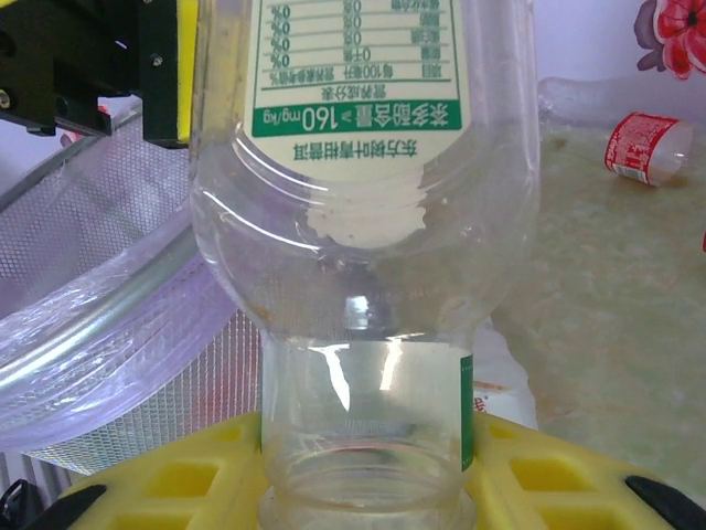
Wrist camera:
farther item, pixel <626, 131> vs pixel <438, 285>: pixel <626, 131>
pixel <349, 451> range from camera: 7 centimetres
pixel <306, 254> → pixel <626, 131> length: 45 centimetres
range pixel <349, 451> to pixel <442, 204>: 4 centimetres
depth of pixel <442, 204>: 7 centimetres
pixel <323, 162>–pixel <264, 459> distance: 5 centimetres
